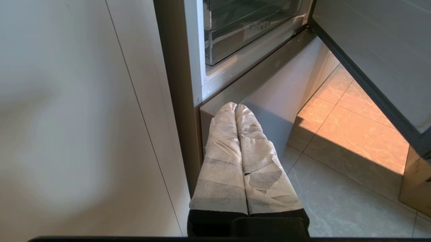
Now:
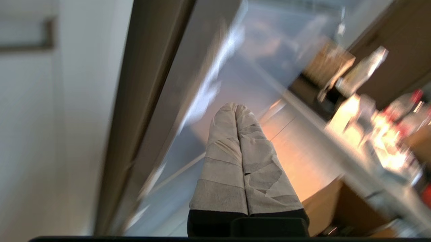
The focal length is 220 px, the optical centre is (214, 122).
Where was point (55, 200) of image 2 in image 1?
[141, 111]
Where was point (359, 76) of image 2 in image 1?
out of view
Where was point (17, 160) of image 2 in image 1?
[99, 44]
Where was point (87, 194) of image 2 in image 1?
[167, 118]
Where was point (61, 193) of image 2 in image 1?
[143, 104]
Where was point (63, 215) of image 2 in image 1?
[153, 137]
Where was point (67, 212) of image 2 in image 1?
[156, 136]
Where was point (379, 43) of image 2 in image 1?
out of view
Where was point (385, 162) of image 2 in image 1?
out of view
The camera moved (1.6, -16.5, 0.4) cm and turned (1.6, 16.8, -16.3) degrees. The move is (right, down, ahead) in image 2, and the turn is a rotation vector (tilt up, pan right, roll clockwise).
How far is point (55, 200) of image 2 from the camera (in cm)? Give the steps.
In image 1: (141, 111)
Lens distortion: small
Without the rotation = (141, 111) rotated by (-1.6, -16.8, 16.3) degrees = (67, 83)
Disparity in y = 83 - 200 = -117 px
Pixels from centre = 83 - 122 = -39 px
Depth = (focal length * move down - pixels from centre * move ahead) / disparity = (220 * (-16.5) - (-39) * 0.4) / (-117) = (-3630 - (-15.6)) / (-117) = -3614.4 / (-117) = 30.9 cm
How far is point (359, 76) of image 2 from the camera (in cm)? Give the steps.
In image 1: out of view, so can't triangulate
Depth ~ 104.5 cm
